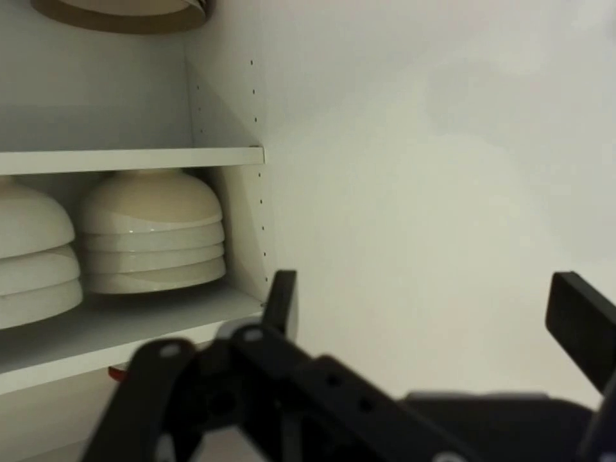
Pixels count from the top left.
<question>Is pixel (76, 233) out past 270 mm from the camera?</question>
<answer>yes</answer>
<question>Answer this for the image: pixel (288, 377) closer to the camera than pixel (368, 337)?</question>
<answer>yes</answer>
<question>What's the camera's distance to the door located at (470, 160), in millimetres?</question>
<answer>297</answer>
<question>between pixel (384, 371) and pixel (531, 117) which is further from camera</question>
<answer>pixel (384, 371)</answer>
